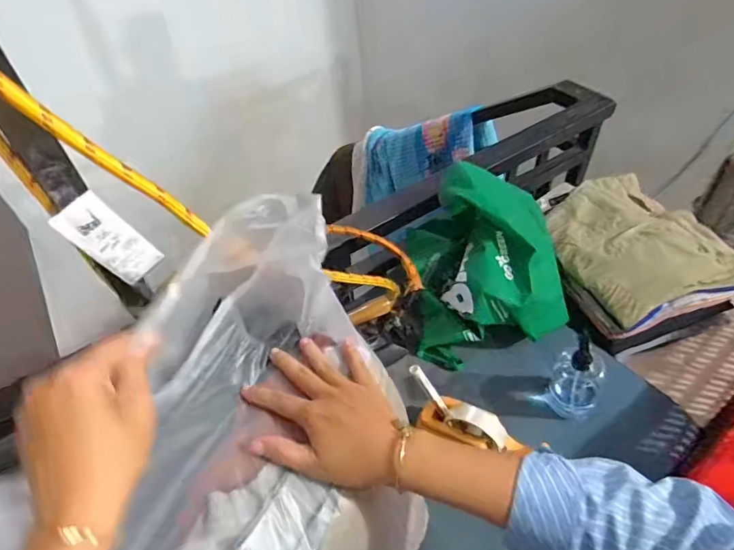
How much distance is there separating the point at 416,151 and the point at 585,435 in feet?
4.58

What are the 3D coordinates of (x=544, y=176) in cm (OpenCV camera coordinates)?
(52.9, -29.5, 138.6)

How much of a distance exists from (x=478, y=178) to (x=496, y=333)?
0.895 feet

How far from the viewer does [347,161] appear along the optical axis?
234.8 centimetres

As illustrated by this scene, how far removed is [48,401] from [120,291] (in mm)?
387

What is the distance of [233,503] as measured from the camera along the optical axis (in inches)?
13.89

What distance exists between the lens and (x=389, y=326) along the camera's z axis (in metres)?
0.87

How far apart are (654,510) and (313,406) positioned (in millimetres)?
259

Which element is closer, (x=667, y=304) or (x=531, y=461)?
(x=531, y=461)

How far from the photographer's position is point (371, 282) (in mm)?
713

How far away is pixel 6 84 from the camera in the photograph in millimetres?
332

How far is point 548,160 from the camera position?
4.417 ft

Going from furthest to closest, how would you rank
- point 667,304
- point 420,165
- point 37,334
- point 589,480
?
point 420,165
point 37,334
point 667,304
point 589,480

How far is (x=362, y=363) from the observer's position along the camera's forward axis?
449mm

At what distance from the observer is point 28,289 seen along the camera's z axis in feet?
3.48

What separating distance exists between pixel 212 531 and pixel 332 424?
11.3 cm

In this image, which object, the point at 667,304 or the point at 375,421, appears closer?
the point at 375,421

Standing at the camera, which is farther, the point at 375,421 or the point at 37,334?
the point at 37,334

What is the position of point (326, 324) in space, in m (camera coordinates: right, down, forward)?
(-0.040, 0.049, 0.461)

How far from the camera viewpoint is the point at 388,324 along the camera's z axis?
2.856ft

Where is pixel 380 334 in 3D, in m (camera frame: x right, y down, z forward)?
(0.026, 0.112, 0.868)

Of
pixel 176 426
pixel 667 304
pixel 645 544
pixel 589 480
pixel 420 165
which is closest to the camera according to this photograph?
pixel 645 544

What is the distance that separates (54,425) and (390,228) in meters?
0.82
